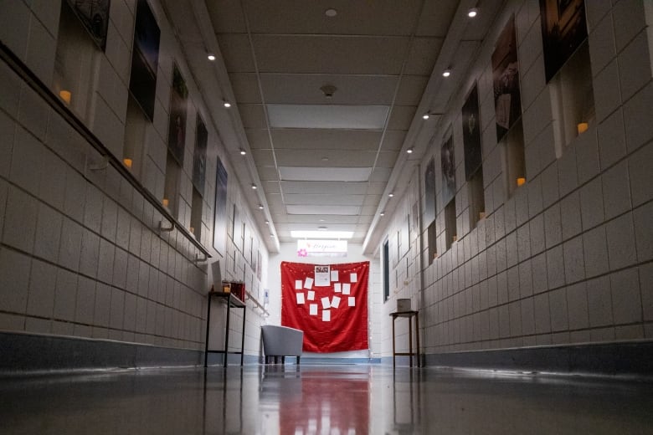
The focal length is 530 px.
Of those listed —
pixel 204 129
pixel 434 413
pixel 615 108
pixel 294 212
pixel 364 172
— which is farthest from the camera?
pixel 294 212

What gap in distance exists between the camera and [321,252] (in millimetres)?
14516

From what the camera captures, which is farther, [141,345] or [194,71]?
[194,71]

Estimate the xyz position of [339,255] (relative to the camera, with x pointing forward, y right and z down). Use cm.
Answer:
(1566, 38, 112)

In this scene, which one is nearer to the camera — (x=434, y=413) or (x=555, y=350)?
(x=434, y=413)

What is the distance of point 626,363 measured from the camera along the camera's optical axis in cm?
279

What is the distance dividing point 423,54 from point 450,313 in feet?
10.4

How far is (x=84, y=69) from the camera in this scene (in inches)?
140

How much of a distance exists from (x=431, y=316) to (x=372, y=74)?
12.2ft

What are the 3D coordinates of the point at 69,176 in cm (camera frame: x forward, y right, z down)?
(309, -149, -24)

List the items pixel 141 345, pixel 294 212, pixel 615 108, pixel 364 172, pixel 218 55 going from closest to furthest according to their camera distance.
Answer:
pixel 615 108
pixel 141 345
pixel 218 55
pixel 364 172
pixel 294 212

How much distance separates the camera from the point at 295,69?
6.19 meters

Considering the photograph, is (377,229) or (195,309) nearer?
(195,309)

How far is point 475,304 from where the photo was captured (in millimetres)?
5777

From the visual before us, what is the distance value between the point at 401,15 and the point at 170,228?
2.99 meters

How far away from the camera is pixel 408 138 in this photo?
792 centimetres

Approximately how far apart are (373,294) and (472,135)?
389 inches

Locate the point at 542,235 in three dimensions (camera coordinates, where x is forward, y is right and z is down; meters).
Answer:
(4.04, 1.63, 0.14)

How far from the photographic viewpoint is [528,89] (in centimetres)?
439

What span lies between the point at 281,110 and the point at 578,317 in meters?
4.86

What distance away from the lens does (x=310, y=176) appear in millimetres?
9828

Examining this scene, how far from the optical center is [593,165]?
3.27 m

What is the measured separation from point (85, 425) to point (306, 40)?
207 inches
